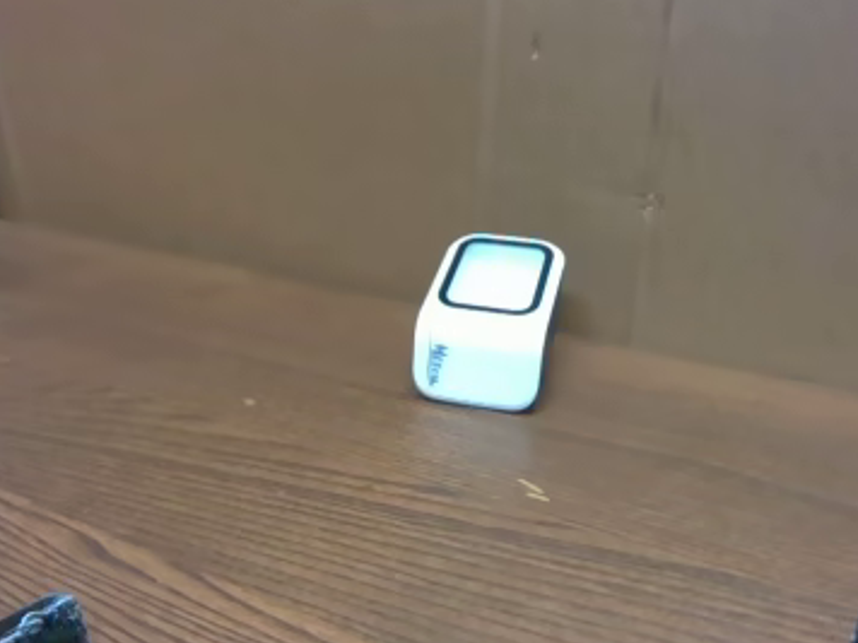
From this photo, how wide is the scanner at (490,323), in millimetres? 92
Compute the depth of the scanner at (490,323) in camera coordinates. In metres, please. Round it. 0.53
